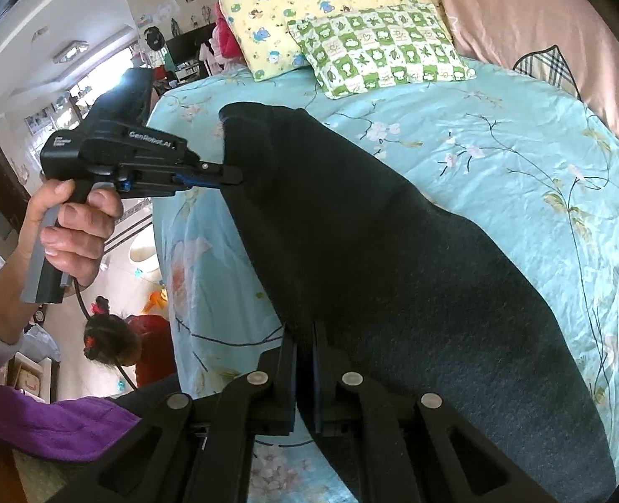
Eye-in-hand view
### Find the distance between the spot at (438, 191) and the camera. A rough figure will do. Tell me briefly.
It's 8 in away.

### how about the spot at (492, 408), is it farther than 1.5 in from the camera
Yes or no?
yes

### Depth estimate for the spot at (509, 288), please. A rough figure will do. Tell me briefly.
I'd estimate 5 in.

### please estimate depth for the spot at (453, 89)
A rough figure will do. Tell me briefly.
14 in or so.

